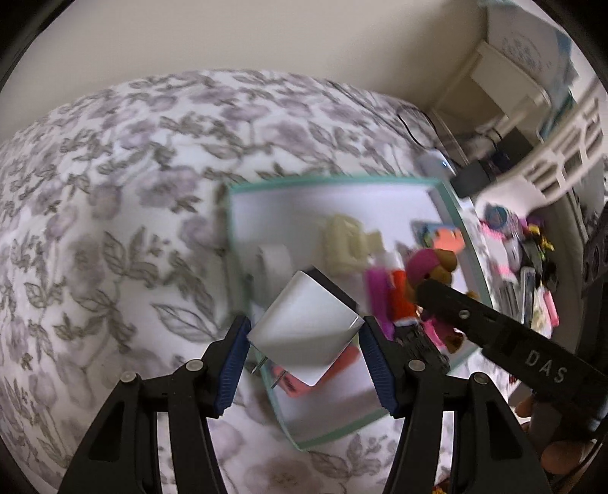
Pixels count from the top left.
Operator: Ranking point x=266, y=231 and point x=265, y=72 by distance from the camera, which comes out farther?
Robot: Point x=265, y=72
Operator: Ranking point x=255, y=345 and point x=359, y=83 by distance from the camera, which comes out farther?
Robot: Point x=359, y=83
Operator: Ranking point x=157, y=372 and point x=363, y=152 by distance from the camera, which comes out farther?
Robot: Point x=363, y=152
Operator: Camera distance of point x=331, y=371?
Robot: 0.173 m
